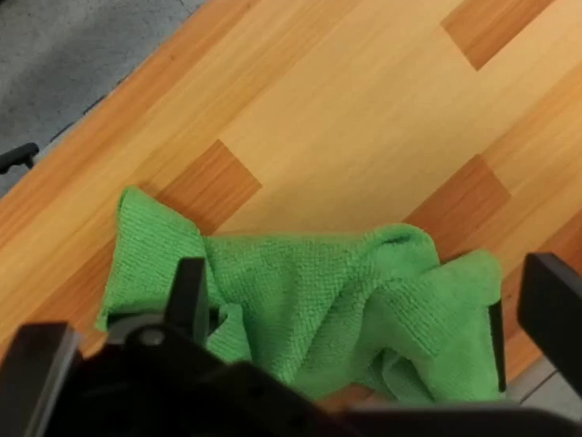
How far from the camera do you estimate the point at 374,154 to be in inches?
10.48

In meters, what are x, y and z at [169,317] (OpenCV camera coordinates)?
(-0.026, 0.021, 0.124)

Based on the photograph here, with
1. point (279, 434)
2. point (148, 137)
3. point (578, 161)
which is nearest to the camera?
point (279, 434)

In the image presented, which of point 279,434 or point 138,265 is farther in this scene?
point 138,265

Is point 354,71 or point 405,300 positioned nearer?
point 405,300

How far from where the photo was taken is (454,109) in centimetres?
26.5

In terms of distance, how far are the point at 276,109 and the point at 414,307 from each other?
104 mm

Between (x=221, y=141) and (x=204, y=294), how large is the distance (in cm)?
12.8

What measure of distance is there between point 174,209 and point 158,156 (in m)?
0.026

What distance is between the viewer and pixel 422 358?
0.237 meters

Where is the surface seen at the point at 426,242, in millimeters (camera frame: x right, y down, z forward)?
(58, 10, 248)

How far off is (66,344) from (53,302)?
173 mm

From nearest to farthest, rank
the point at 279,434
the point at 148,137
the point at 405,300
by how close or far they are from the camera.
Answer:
the point at 279,434 → the point at 405,300 → the point at 148,137

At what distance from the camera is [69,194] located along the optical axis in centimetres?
25.6

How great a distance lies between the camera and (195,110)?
0.831 ft

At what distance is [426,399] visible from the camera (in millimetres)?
251

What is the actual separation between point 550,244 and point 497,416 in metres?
0.212

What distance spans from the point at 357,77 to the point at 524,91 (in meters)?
0.077

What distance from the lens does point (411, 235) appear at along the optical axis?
0.807ft

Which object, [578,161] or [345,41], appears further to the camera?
[578,161]

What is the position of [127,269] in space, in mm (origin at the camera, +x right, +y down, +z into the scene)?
(-71, 22, 249)

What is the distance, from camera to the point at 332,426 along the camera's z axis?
0.082 metres

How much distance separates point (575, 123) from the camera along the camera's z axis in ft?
0.894
